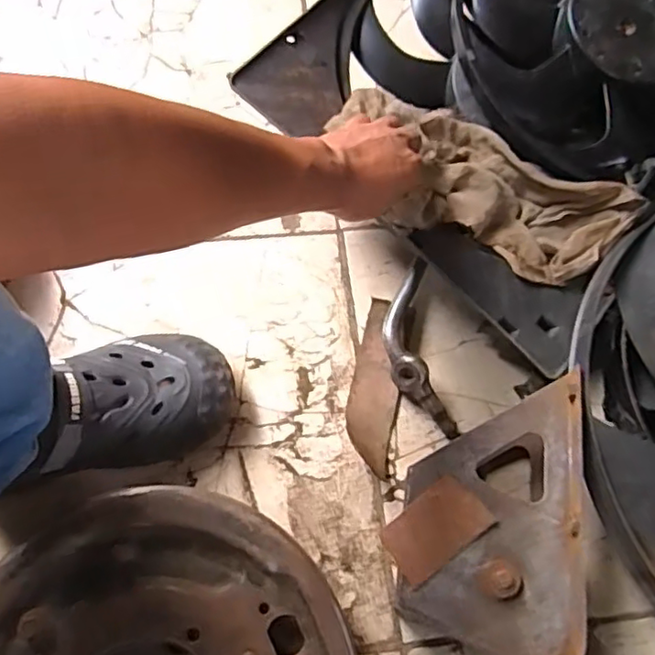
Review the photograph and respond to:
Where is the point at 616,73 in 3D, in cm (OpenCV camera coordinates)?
(28.9, -25.5, 61.6)

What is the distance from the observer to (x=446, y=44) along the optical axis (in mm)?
676

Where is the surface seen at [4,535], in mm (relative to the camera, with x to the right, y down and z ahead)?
(-278, 178, 531)

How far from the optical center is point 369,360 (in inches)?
24.16

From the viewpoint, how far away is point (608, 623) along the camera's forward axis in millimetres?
551

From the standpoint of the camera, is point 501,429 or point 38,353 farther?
point 501,429

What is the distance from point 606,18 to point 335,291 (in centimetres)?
39.5

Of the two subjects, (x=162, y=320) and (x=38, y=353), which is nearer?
(x=38, y=353)

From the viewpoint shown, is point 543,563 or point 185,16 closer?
point 543,563

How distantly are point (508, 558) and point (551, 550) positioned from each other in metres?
0.032

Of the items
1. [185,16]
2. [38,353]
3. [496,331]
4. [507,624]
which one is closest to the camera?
[38,353]

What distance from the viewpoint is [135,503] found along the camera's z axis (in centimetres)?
48.2

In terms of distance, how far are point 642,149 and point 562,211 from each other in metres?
0.131

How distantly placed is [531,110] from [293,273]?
293 millimetres

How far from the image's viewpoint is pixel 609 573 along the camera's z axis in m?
0.566

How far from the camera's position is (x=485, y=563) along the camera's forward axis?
0.497 metres

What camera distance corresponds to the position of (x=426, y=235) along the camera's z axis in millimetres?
580

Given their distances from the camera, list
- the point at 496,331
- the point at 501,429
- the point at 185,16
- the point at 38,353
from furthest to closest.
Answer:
1. the point at 185,16
2. the point at 496,331
3. the point at 501,429
4. the point at 38,353

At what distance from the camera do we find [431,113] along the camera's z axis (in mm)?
630

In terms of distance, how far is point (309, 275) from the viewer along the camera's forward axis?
64.7 cm

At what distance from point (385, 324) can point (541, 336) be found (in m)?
0.148

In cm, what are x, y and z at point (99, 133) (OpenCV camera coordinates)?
(-9.1, -7.8, 24.0)

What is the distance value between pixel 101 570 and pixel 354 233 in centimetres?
39.9
